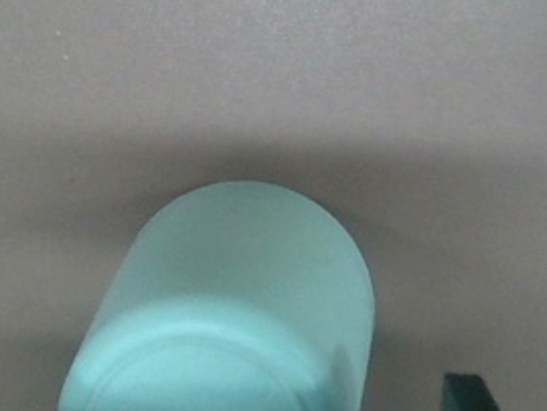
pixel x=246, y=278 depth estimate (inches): 6.2
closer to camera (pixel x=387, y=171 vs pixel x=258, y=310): pixel x=258, y=310
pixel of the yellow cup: not found
